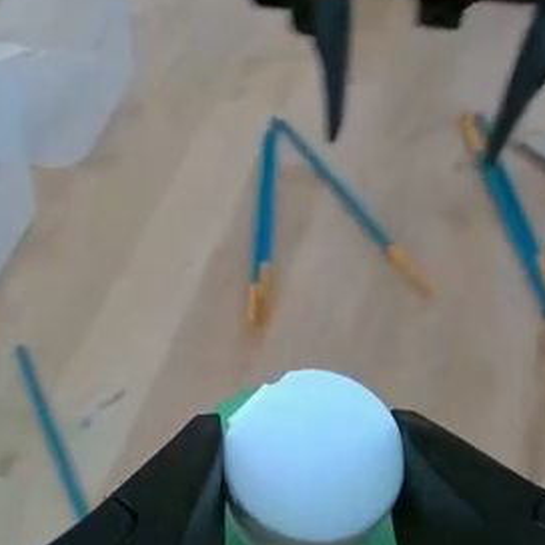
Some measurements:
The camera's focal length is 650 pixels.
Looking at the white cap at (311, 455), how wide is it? About 28 mm
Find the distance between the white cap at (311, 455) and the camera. About 93 mm
